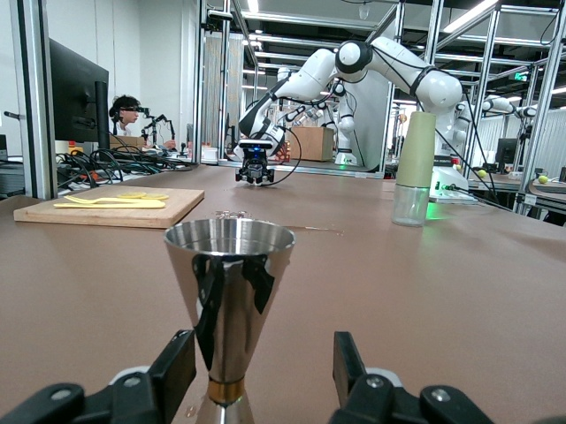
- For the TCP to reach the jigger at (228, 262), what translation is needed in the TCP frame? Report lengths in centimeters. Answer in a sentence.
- For the jaws to reach the jigger at (228, 262), they need to travel 0.7 cm left, 5.3 cm up and 5.6 cm back.
